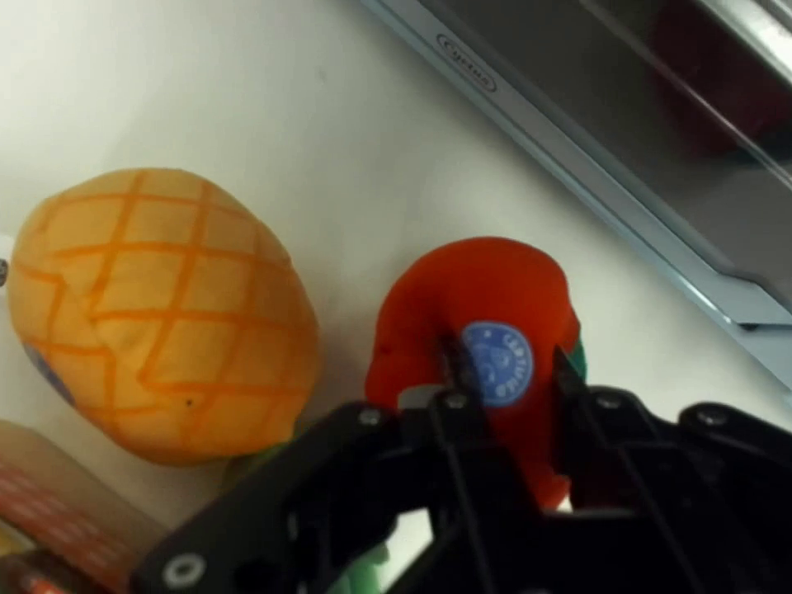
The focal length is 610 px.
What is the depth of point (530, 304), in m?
0.16
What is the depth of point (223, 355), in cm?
16.7
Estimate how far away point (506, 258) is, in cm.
17.2
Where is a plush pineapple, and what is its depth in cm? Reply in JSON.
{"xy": [161, 313], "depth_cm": 16.0}
